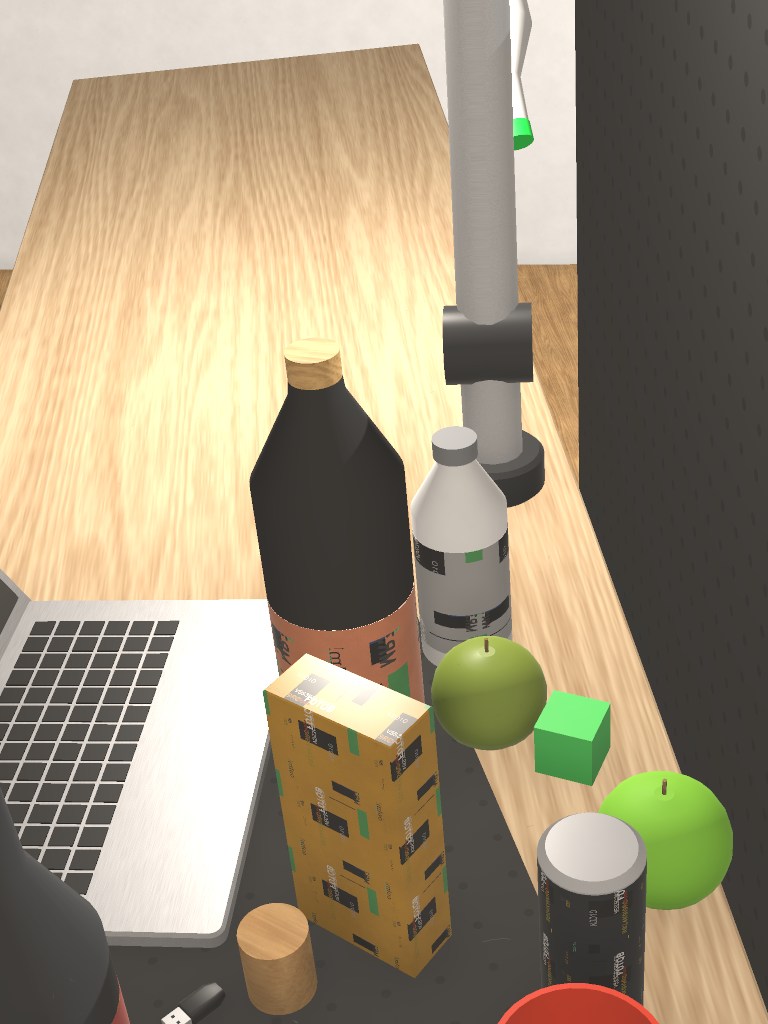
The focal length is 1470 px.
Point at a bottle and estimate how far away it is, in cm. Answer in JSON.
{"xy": [335, 530], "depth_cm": 79.8}
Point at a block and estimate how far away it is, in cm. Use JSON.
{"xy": [572, 737], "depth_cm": 92.1}
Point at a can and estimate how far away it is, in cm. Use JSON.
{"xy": [592, 903], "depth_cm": 69.6}
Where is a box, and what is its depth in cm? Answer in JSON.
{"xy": [361, 810], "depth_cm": 76.8}
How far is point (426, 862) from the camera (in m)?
0.791
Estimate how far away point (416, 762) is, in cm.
75.0
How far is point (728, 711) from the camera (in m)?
1.846
